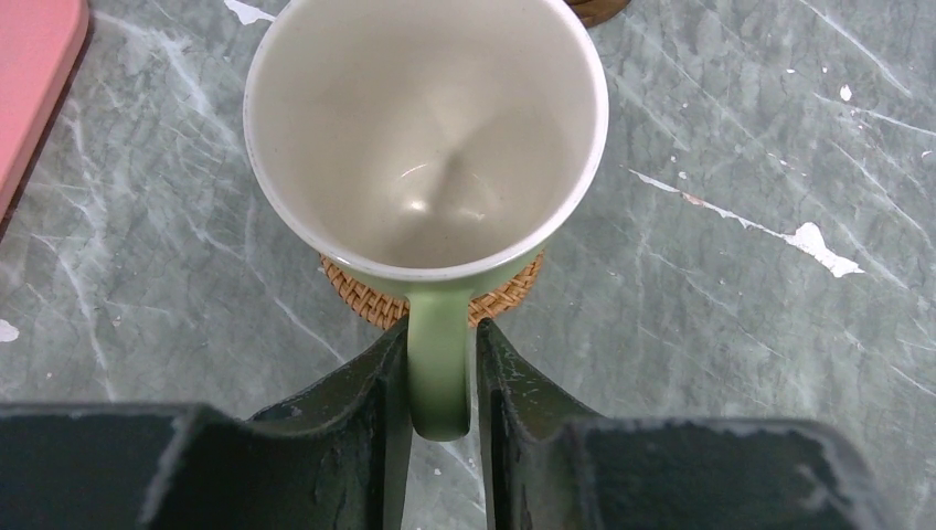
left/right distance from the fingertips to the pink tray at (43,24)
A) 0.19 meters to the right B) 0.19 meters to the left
B
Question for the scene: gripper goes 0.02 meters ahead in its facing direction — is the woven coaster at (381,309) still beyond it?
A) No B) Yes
B
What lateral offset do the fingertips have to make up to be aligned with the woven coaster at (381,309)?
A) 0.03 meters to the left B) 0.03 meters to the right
A
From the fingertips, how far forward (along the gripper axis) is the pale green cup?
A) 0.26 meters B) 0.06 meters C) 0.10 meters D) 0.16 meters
B
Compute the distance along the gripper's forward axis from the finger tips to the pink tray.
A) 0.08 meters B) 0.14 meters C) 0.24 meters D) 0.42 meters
B
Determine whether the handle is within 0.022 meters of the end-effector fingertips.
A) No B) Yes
A
